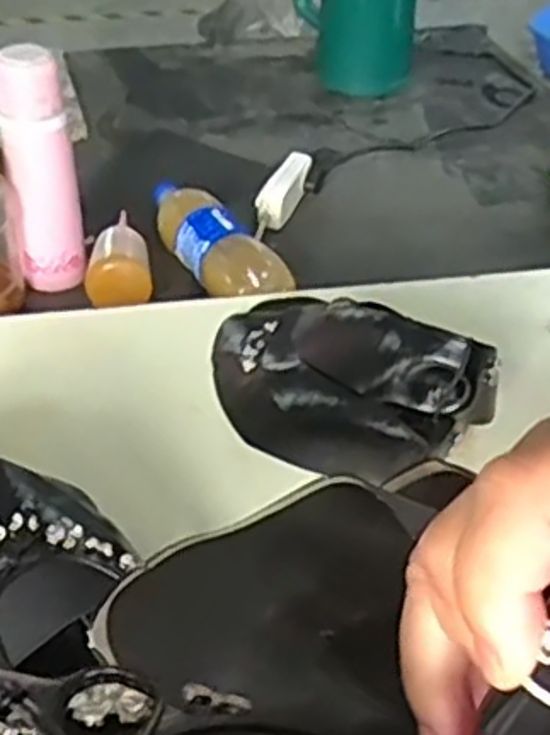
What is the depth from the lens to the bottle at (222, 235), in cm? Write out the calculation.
Edges: (159, 187), (279, 294)
Actual size across the line of sight: about 16.9 cm
Apparent size = sqrt((279 - 159)^2 + (294 - 187)^2) = 161 px
Focal length: about 950 px
Depth = focal length * actual size / apparent size = 950 * 16.9 / 161 = 99.7 cm
